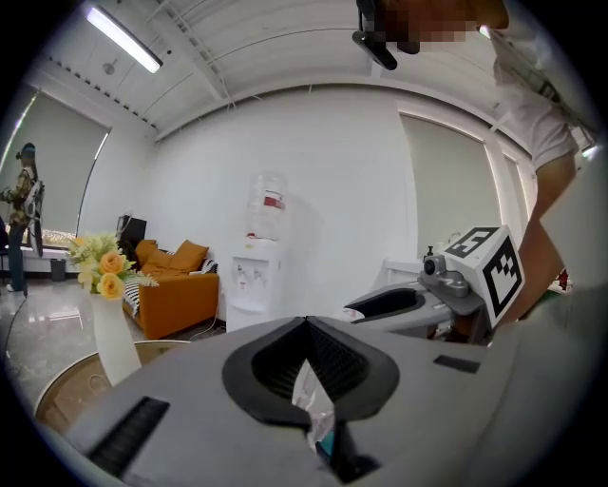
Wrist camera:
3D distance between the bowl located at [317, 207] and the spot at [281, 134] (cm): Bowl not found
